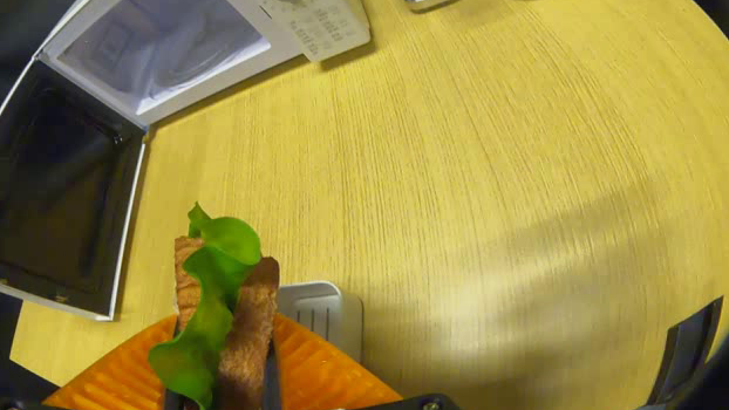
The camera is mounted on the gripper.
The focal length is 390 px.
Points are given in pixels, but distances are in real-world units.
Find the distance between point (19, 339) and point (237, 354). Reply in plain English. Roughly 63 cm in a straight line.
Estimate depth: point (131, 171). Reply in plain English. Depth: 44 cm.
Compared with point (517, 265), is point (505, 109) closer to the camera? Answer yes or no. no
Say the depth of point (237, 354). Reply in plain English. It's 11 cm away.
